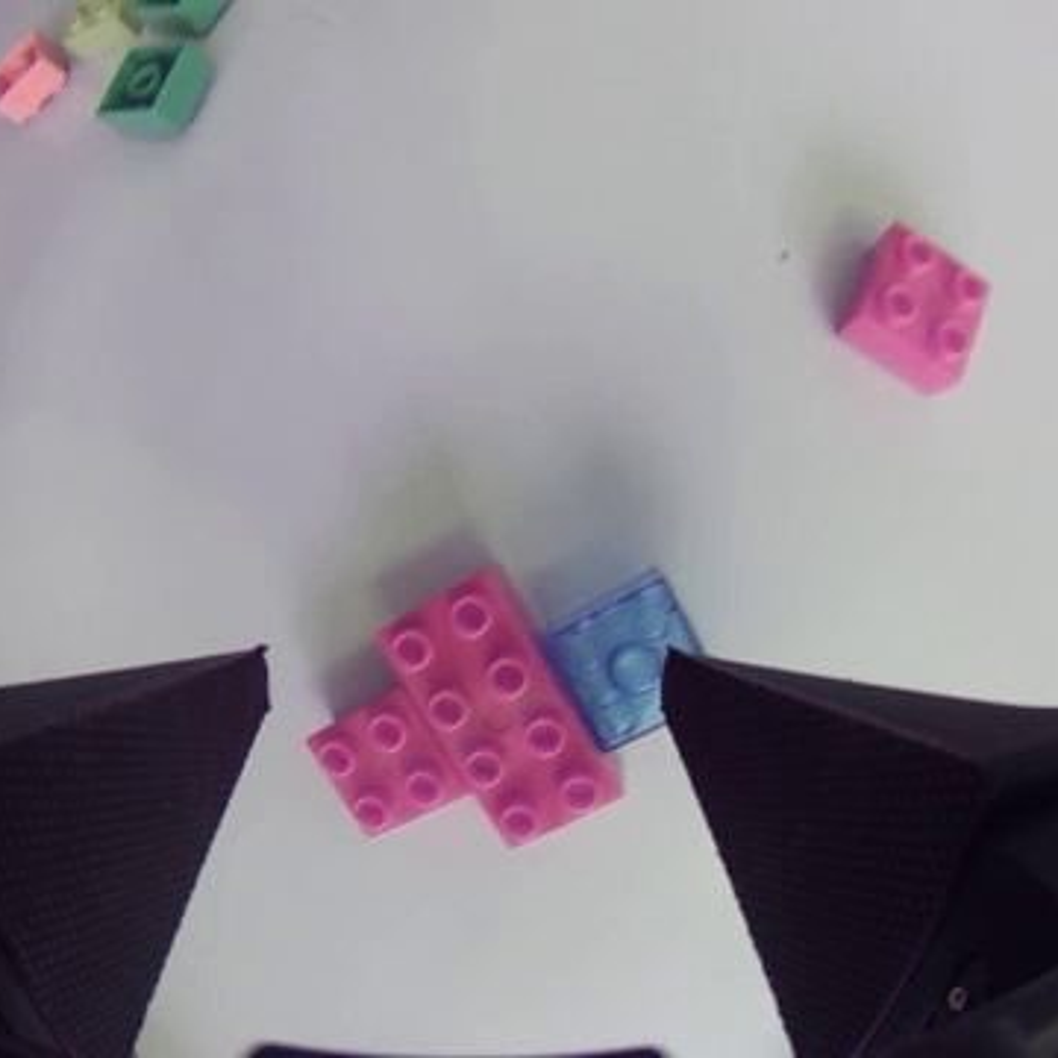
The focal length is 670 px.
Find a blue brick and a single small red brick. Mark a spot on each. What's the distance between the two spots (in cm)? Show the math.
Blue brick: pixel (624, 659), depth ≈ 14.2 cm
Single small red brick: pixel (912, 310), depth ≈ 12.7 cm
Gap across the image ≈ 10.5 cm
Depth gap = 14.2 − 12.7 = 1.5 cm
Straight-line distance = √(gap across the image² + depth gap²) = √(10.5² + 1.5²) = 10.6 cm
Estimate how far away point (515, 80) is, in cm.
17.2
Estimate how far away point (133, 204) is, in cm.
19.9
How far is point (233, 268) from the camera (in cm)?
18.7
